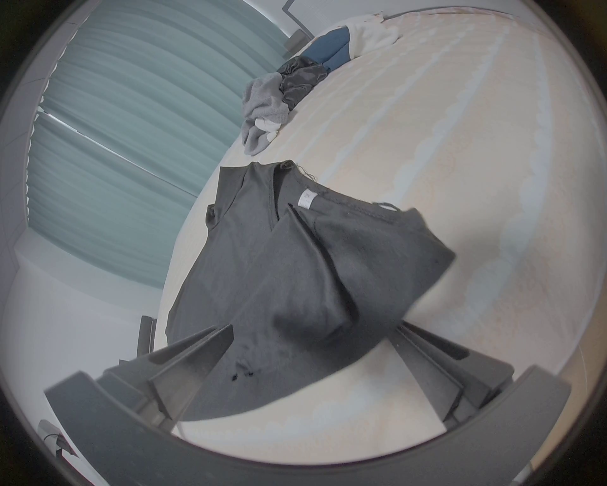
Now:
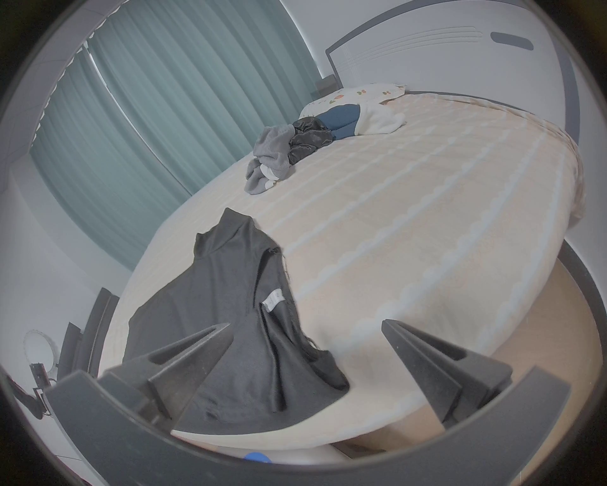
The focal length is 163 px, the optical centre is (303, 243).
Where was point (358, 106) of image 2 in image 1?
[344, 27]
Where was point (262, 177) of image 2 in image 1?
[261, 134]
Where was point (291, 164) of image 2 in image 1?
[290, 108]
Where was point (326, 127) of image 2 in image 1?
[315, 62]
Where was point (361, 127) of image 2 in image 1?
[355, 48]
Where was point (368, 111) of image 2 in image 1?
[358, 28]
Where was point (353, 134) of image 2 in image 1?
[348, 59]
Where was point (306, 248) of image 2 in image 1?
[355, 161]
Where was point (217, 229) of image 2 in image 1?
[226, 201]
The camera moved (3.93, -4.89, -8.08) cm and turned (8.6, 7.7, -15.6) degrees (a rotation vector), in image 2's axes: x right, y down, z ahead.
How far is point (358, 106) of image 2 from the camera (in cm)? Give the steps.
In image 1: (344, 27)
Lens distortion: too large to triangulate
Estimated depth ≈ 36.5 cm
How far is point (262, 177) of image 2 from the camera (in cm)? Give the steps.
In image 1: (261, 134)
Lens distortion: too large to triangulate
Estimated depth ≈ 48.1 cm
